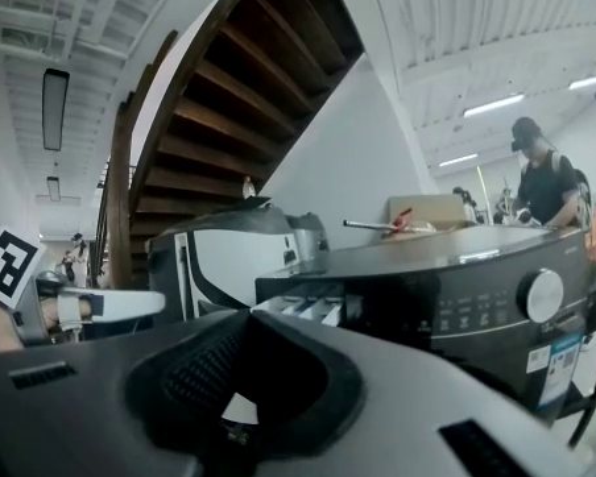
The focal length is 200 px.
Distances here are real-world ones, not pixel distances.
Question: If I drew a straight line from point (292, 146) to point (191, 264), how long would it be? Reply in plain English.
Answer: The straight-line distance between point (292, 146) and point (191, 264) is 5.3 feet.

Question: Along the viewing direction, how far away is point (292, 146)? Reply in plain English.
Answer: The camera sees point (292, 146) at a depth of 6.1 feet.

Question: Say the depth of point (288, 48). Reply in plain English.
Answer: Measured from the camera, point (288, 48) is 3.5 feet away.

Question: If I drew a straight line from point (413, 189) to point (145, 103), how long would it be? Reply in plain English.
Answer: The estimated distance from point (145, 103) to point (413, 189) is 7.3 feet.

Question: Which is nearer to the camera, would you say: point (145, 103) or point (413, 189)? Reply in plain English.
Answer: Of point (145, 103) and point (413, 189), nearest the camera position is point (145, 103).

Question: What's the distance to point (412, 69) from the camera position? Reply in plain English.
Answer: The camera sees point (412, 69) at a depth of 6.1 feet.

